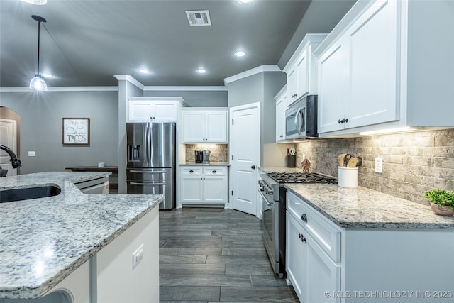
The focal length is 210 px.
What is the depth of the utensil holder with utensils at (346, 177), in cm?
182.4
